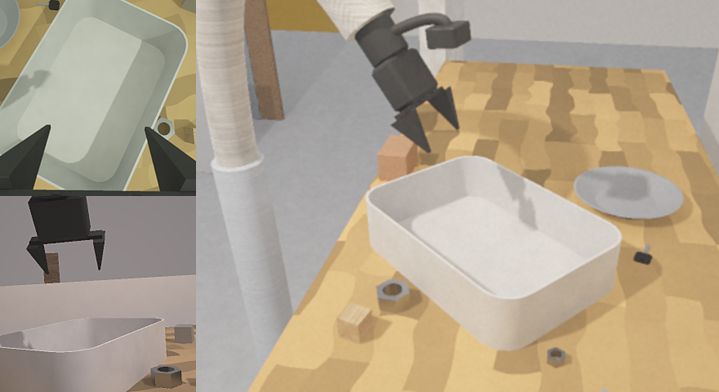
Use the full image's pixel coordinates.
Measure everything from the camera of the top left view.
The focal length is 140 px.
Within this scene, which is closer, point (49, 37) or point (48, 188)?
point (49, 37)

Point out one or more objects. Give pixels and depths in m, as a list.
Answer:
- nut (168, 127): 0.277 m
- bin (93, 92): 0.293 m
- key (51, 5): 0.319 m

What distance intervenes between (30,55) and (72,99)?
0.132 m

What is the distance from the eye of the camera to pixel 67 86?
0.965 ft

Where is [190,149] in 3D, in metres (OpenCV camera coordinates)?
(0.186, 0.103, 0.284)

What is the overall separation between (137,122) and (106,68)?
12.9 centimetres

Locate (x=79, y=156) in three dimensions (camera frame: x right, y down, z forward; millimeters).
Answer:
(-36, 113, 275)

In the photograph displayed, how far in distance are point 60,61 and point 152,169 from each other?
0.286 metres

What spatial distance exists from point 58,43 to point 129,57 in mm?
149

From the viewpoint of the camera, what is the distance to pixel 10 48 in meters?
0.306

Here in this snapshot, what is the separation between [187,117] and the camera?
292 mm

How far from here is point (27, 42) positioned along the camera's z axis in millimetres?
309

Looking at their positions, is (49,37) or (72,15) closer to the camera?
(49,37)

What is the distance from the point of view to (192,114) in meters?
0.293

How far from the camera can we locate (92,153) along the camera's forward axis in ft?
0.906

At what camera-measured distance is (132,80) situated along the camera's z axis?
0.979ft

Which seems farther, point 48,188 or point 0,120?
point 48,188

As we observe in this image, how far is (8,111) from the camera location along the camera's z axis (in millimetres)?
234
